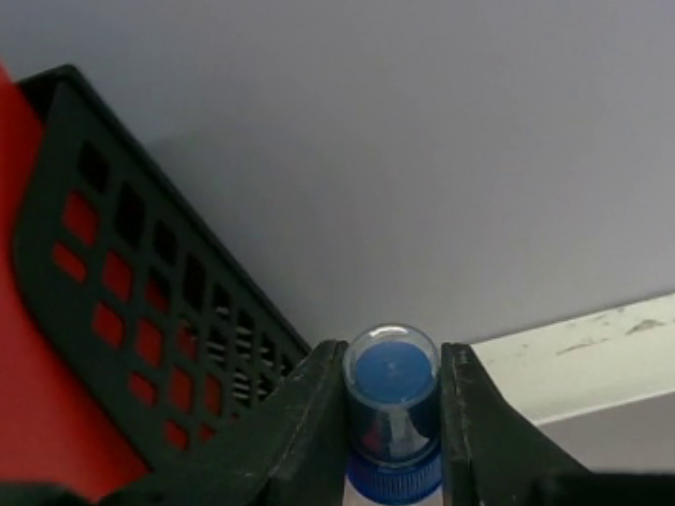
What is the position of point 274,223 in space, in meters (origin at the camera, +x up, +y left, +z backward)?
(0.014, 0.029, -0.357)

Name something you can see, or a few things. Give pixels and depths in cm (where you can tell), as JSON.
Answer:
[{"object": "black mesh rack", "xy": [134, 269]}, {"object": "white compartment tray", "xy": [666, 430], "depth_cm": 25.5}, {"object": "blue cap", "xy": [390, 468], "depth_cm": 13.1}]

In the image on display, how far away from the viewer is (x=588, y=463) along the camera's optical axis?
26.6 cm

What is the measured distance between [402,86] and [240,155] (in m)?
0.08

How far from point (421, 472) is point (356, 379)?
0.02m

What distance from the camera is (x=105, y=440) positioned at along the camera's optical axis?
22.8cm

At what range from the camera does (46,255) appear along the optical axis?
21.8 cm

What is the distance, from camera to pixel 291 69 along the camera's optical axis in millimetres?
289

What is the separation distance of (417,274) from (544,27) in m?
0.15

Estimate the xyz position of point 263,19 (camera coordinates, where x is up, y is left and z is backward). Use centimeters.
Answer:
(8.3, 2.6, -27.3)

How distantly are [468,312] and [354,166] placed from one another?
0.13m

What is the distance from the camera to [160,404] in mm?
254

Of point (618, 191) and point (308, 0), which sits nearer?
point (308, 0)

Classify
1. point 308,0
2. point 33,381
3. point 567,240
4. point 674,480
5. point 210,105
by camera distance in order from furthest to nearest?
point 567,240 > point 210,105 > point 308,0 > point 33,381 > point 674,480

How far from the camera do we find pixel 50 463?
19.8 centimetres

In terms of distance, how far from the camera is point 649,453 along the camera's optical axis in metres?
0.26

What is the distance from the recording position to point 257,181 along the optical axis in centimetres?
33.5
